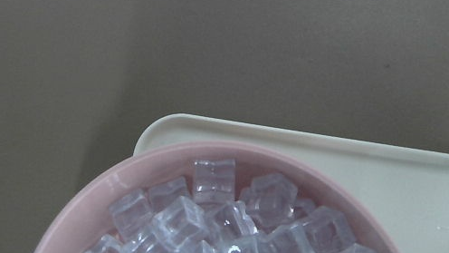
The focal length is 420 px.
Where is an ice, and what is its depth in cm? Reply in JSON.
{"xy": [130, 212], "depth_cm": 25.1}
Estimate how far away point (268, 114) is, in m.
0.310
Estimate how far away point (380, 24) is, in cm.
31.1
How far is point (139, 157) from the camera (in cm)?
21.5
